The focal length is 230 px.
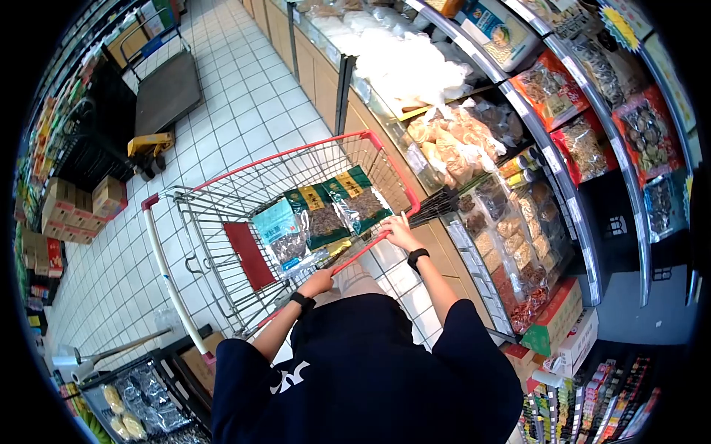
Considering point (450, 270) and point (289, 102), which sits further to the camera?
point (289, 102)

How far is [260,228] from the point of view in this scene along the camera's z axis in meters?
0.919

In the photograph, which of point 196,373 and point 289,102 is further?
point 289,102

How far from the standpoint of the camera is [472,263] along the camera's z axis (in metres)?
0.785

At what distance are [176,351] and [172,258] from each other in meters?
0.844

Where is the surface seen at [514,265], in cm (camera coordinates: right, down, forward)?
(66.3, 20.4, 80.9)

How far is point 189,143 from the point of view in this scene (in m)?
1.470

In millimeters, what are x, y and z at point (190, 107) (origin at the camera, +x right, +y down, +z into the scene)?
(-1629, -1066, 1538)

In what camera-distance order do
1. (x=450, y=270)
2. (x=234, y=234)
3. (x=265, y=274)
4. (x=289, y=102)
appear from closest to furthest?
1. (x=234, y=234)
2. (x=265, y=274)
3. (x=450, y=270)
4. (x=289, y=102)

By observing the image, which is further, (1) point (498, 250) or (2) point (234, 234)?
(1) point (498, 250)

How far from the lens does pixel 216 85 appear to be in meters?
1.628

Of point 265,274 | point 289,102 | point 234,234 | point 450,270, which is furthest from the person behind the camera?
point 289,102

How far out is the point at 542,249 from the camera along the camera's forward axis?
0.810 meters

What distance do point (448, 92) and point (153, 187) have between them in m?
2.284

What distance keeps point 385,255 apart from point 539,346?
1.149 m

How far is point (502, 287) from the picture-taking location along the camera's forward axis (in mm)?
761

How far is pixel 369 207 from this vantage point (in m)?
1.003

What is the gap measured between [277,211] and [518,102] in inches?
40.85

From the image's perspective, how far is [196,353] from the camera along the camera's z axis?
824 mm

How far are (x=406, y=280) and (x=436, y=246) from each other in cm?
58.4

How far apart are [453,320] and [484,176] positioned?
63.6 cm

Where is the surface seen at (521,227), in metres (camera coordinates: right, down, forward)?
(0.719, 0.041, 0.833)

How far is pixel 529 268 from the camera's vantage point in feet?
2.596
